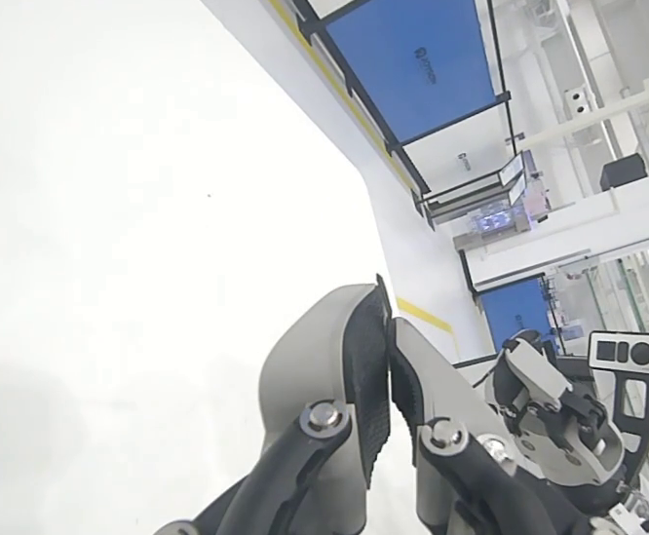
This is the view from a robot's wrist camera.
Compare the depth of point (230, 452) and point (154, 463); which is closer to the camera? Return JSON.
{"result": "point (154, 463)"}
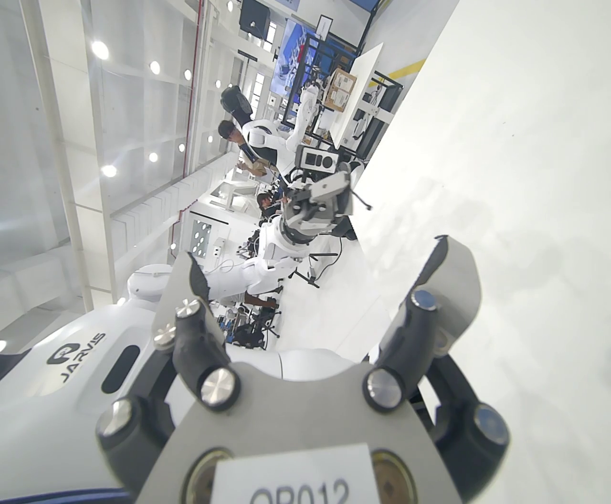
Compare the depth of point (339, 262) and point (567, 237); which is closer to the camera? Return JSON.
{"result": "point (567, 237)"}
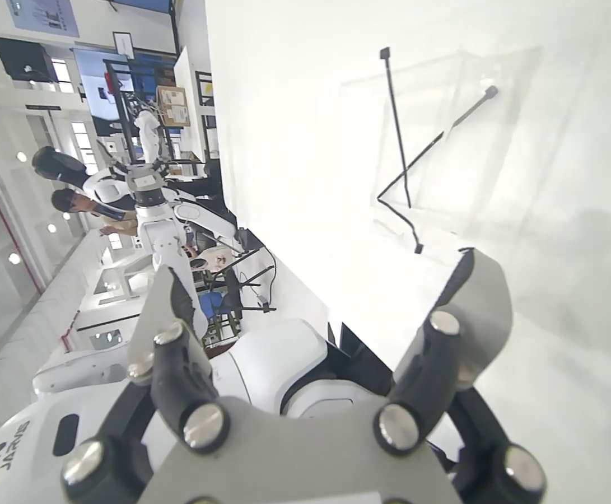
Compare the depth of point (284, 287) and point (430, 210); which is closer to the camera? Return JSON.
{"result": "point (430, 210)"}
